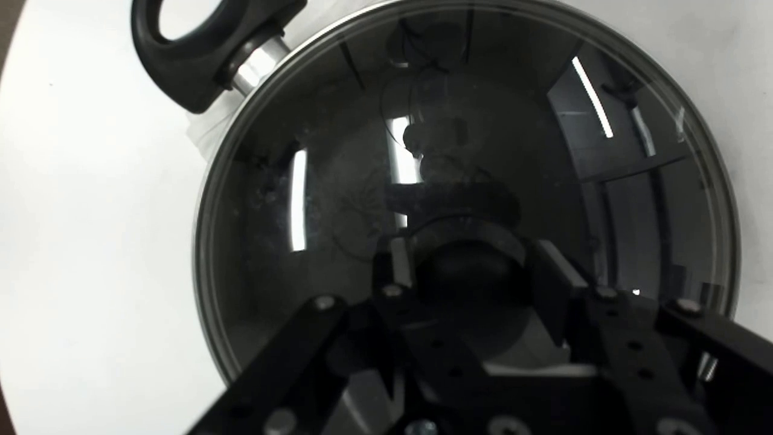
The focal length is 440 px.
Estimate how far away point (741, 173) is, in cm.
29.1
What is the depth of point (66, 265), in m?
0.332
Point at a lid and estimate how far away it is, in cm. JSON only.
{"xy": [484, 113], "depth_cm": 20.7}
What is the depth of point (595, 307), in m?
0.120
